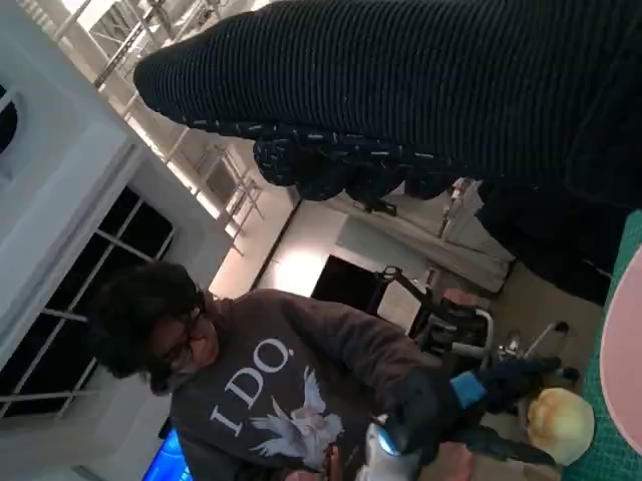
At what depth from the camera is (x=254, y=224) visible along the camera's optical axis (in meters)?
4.929

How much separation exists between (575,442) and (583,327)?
208.2cm

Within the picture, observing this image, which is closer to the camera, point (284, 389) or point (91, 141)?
point (284, 389)

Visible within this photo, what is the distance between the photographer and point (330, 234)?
4.769 metres

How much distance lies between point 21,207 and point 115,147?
0.546 metres

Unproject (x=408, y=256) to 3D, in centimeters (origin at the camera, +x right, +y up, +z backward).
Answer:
(100.5, -18.7, -454.8)

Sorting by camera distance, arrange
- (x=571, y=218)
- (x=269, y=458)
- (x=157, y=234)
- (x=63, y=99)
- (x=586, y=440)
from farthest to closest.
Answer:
(x=157, y=234) > (x=63, y=99) > (x=571, y=218) > (x=269, y=458) > (x=586, y=440)

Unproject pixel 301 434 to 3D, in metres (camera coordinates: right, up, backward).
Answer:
(-0.033, -0.358, -0.737)

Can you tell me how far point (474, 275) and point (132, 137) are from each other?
343.0 centimetres

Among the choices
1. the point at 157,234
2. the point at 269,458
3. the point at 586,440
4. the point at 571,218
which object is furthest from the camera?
the point at 157,234

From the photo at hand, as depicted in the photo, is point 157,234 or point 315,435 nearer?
point 315,435

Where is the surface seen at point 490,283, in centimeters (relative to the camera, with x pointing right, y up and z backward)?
(174.4, -44.8, -411.7)

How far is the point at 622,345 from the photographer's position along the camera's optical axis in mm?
308

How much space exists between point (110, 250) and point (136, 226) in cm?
26.7

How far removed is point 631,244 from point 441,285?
391.9cm

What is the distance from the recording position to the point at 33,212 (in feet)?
6.542

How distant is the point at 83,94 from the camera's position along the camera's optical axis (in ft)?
6.053

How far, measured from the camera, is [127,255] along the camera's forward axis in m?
3.114

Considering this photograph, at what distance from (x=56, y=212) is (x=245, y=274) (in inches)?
113.62

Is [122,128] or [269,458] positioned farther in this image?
[122,128]

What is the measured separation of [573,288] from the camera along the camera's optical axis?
59.01 inches

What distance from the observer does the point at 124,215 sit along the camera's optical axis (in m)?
2.951

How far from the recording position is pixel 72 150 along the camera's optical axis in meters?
2.052
